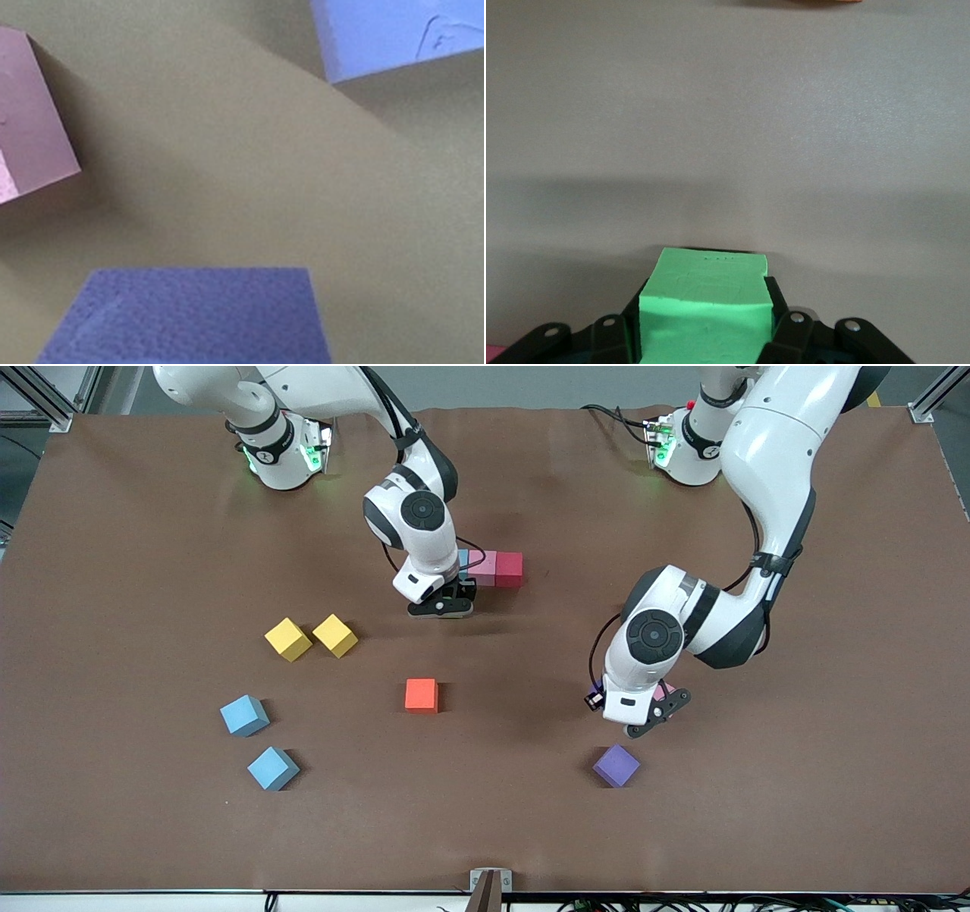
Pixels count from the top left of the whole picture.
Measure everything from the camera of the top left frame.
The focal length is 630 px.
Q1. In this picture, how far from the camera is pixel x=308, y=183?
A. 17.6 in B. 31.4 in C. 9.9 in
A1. C

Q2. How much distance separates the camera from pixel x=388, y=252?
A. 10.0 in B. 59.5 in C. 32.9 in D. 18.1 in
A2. A

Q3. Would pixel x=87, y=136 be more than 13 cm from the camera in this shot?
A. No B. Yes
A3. B

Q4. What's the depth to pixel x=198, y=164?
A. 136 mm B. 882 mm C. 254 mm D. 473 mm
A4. C

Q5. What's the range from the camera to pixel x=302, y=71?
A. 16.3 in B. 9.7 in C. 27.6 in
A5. B

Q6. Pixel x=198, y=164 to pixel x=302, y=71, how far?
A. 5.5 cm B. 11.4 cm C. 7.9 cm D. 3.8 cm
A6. A

